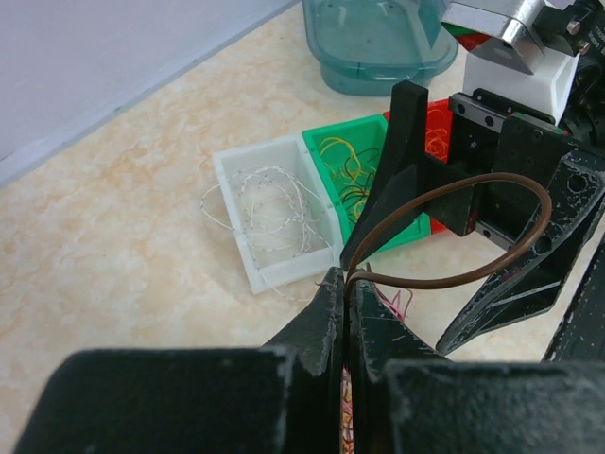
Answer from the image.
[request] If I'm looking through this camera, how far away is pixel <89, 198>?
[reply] approx. 0.597 meters
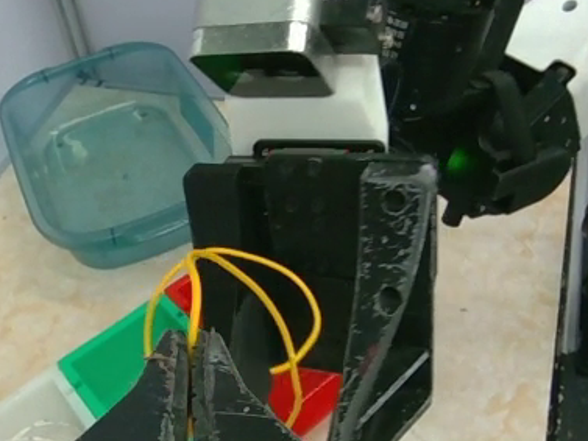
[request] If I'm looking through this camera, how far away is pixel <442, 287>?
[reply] approx. 0.722 meters
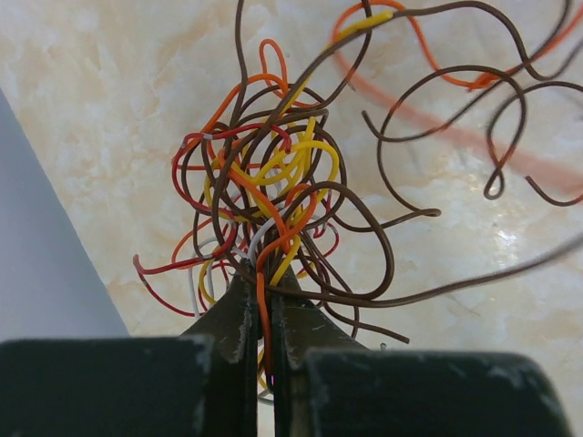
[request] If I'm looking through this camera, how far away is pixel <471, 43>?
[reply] approx. 0.171 meters
